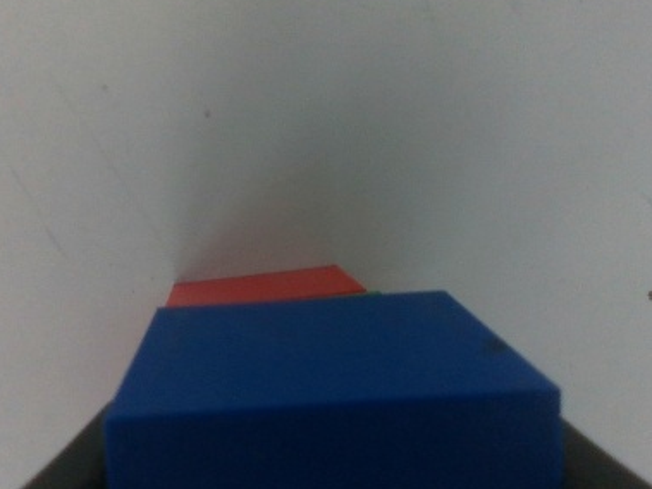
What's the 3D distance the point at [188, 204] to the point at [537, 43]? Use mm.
114
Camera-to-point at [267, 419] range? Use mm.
92
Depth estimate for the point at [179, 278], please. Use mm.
227
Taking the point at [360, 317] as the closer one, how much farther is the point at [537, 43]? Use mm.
108
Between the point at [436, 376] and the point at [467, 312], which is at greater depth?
point at [467, 312]
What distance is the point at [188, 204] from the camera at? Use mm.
225
